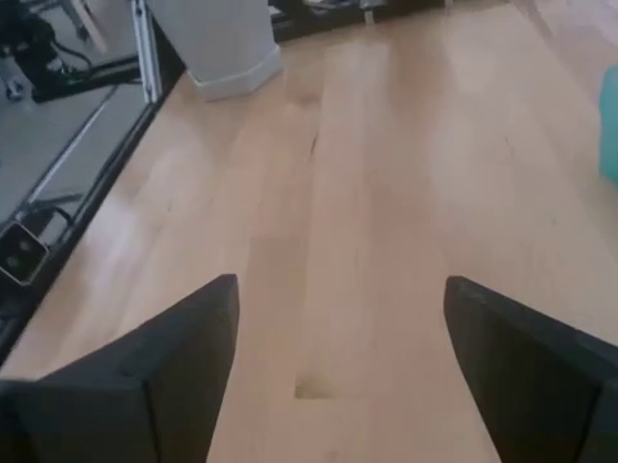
The spot at pixel <283, 371> to the spot at pixel <278, 126>, how far?
[A] 0.421 meters
[B] 0.627 meters
[C] 0.283 meters
[D] 0.191 meters

C

What depth does the camera see the spot at pixel <283, 371> at?
[A] 0.039 meters
[B] 0.246 meters
[C] 0.072 meters
[D] 0.133 meters

B

Can you tell me which is farther away, the spot at pixel <278, 126> or the spot at pixel <426, 194>?
[A] the spot at pixel <426, 194>
[B] the spot at pixel <278, 126>

B

Measure the straight-line distance from the spot at pixel <531, 320> to the spot at pixel <612, 41>.
[A] 0.449 meters
[B] 0.873 meters
[C] 0.231 meters

A

